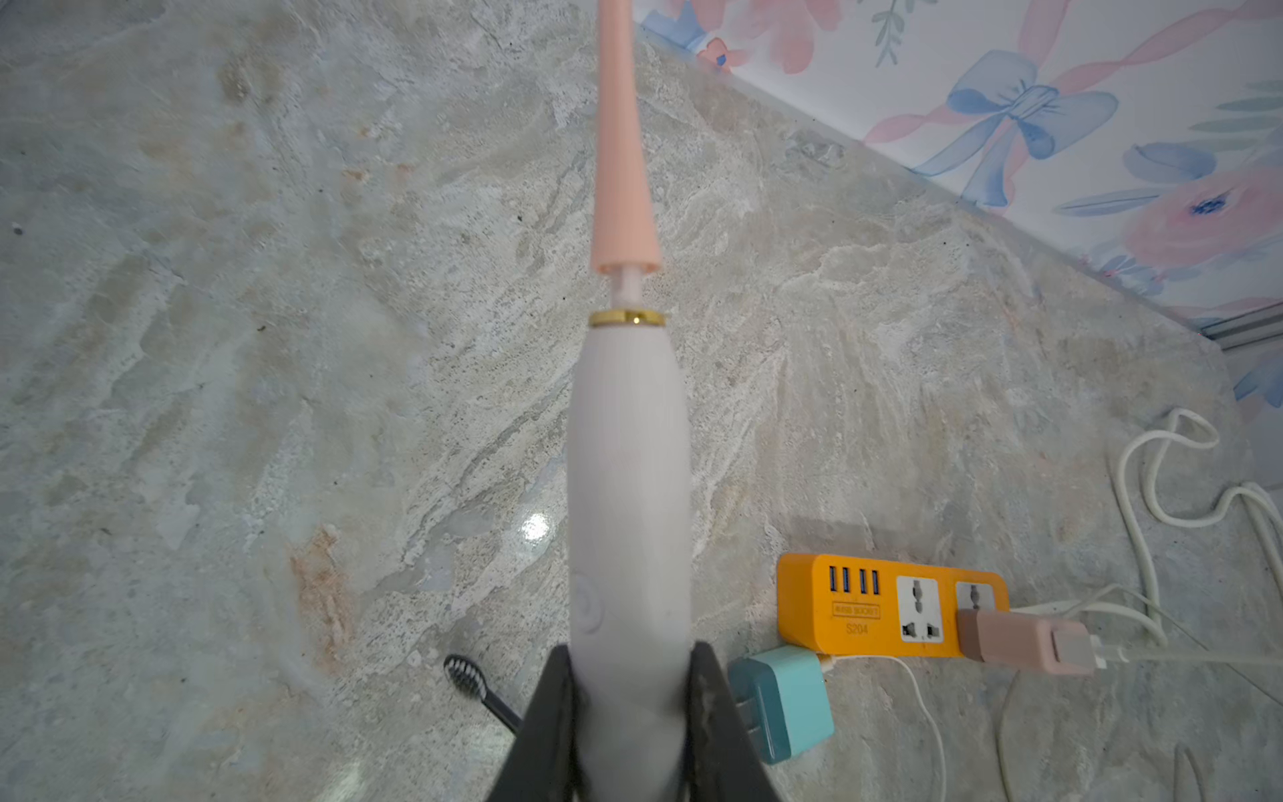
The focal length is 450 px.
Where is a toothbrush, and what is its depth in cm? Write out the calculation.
Location: (630, 430)
Endpoints: (571, 401), (685, 400)
Size in the image = sqrt((685 - 571)^2 + (401 - 400)^2) = 114 px
Physical size ≈ 2.1 cm
Distance = focal length * physical size / size in the image = 450 * 2.1 / 114 = 8.3 cm
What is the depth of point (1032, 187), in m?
0.46
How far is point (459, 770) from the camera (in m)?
0.20
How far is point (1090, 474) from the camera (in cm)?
41.3
